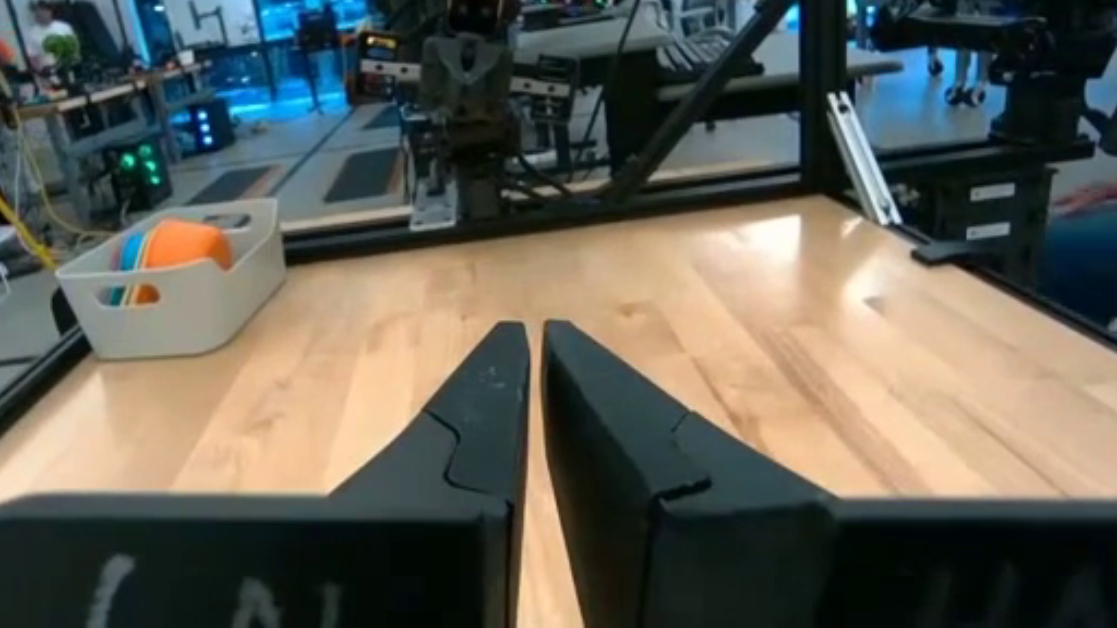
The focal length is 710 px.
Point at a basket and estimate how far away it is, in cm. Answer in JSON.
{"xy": [171, 286], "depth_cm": 57.4}
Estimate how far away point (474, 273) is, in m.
0.668
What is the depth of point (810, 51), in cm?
70.7
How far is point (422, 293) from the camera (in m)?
0.645
